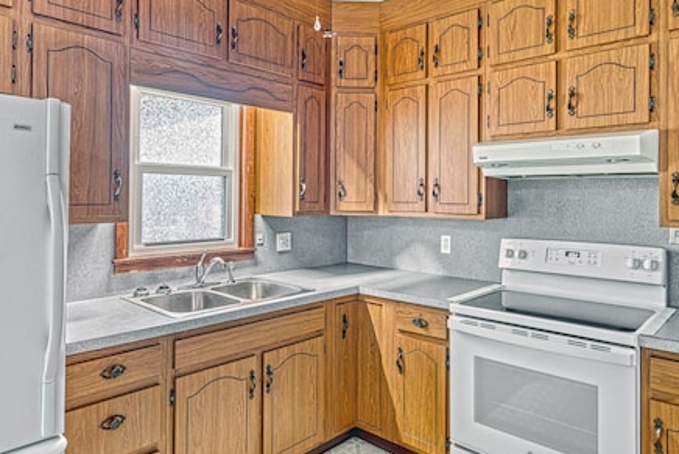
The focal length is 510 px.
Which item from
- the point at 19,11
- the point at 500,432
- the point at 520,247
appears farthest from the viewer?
the point at 520,247

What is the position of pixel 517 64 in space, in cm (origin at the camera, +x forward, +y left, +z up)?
(252, -88, 81)

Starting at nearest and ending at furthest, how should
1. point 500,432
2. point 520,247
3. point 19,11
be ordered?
point 19,11 → point 500,432 → point 520,247

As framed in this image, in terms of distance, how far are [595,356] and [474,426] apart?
0.67 m

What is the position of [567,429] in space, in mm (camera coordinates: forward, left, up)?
(2100, -900, -797)

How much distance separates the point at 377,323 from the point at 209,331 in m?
0.98

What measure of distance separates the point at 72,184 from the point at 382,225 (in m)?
2.02

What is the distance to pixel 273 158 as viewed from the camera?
3015mm

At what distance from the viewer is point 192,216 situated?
9.34ft

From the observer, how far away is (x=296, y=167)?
9.57 ft

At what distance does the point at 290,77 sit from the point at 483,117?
1.07 meters

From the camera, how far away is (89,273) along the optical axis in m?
2.32

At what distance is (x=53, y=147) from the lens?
1459mm

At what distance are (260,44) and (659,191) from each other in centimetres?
198

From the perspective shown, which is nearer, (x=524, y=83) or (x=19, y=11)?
(x=19, y=11)

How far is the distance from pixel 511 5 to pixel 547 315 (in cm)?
151

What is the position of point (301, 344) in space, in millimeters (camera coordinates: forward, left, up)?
(2557, 192, -574)

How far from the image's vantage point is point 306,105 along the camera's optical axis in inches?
115

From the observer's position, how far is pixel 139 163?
2.57 m

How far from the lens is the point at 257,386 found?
2372mm

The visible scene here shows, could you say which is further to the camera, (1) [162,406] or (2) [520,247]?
(2) [520,247]

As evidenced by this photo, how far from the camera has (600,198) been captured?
8.34ft
